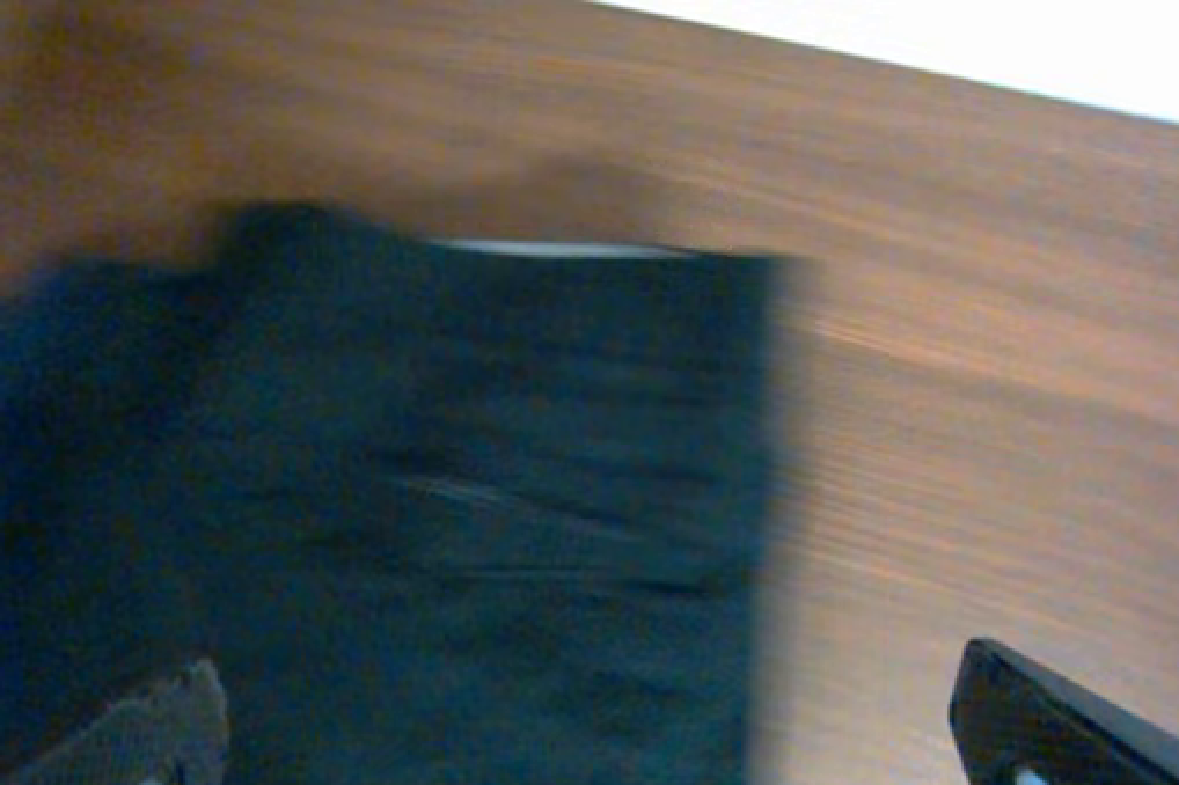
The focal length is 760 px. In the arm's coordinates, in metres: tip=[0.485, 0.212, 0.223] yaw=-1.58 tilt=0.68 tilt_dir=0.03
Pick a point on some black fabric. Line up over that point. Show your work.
Black fabric: pixel (390, 448)
Going straight down, the gripper lands at: (608, 621)
Offset right in the picture ≈ -0.088 m
Offset up in the picture ≈ 0.065 m
Picture right, in the arm's axes = (cos(yaw), sin(yaw)) = (cos(-1.58), sin(-1.58)) = (-0.009, -1.000)
Picture up, in the arm's axes = (-sin(yaw), cos(yaw)) = (1.000, -0.009)
Move = offset right × picture right + offset up × picture up = -0.088 × (-0.009, -1.000) + 0.065 × (1.000, -0.009) = (0.066, 0.087) m
Target = tip + move = (0.485, 0.212) + (0.066, 0.087) = (0.551, 0.299) m
Distance to move = √(0.066² + 0.087²) = 0.109 m
Lined up before the move (within 0.02 m)? 0.109 ≥ 0.02, so no
